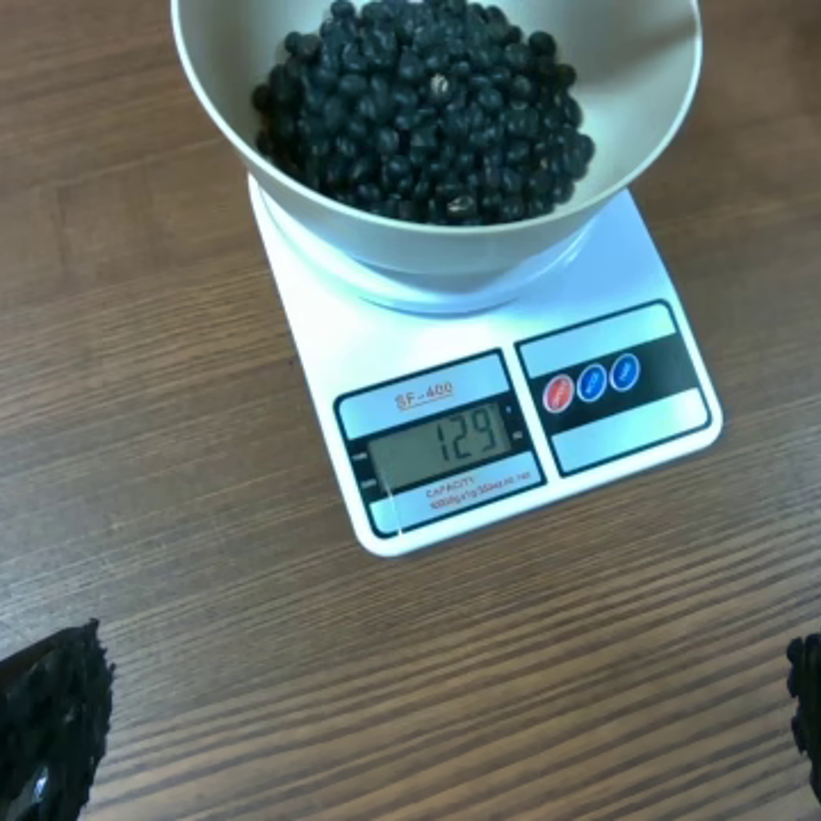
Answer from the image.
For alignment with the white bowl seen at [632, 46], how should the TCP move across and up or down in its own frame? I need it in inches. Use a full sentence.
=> The sideways and vertical offset from the gripper's axis to the white bowl seen at [632, 46] is 2.4 inches to the right and 2.9 inches up.
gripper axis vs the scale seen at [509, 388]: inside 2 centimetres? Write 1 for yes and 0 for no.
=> 0
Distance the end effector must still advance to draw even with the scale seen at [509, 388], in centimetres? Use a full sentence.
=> Projected onto the approach axis, the distance from the fingertips to the scale seen at [509, 388] comes to 19.0 centimetres.
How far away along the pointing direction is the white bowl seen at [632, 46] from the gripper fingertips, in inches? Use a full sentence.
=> Along where the gripper points, the separation between its tips and the white bowl seen at [632, 46] is 9.3 inches.
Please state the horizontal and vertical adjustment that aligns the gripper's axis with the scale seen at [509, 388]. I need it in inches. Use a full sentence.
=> To center the scale seen at [509, 388] on the tool axis, the gripper moves 0.6 inches to the right and 1.8 inches down.
